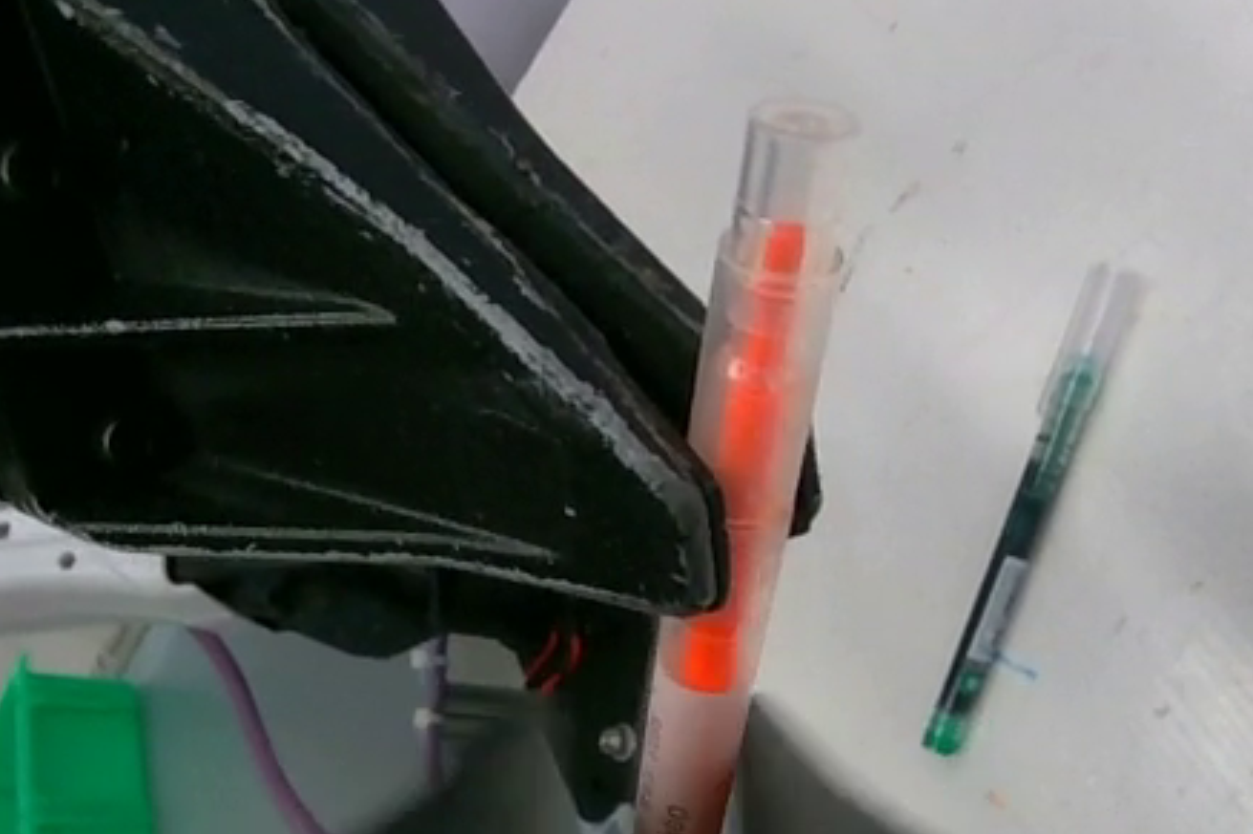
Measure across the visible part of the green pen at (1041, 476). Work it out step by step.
Real size ≈ 14.2 cm
Endpoints: (939, 753), (1119, 269)
Apparent size = sqrt((1119 - 939)^2 + (753 - 269)^2) = 516 px
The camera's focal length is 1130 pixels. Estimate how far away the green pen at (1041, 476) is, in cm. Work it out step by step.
Distance = focal length * real size / apparent size = 1130 * 14.2 / 516 = 31.1 cm
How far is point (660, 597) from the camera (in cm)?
9.5
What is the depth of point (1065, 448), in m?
0.306
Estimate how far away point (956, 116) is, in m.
0.357
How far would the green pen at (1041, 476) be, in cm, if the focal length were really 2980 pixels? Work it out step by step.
Distance = focal length * real size / apparent size = 2980 * 14.2 / 516 = 82.0 cm
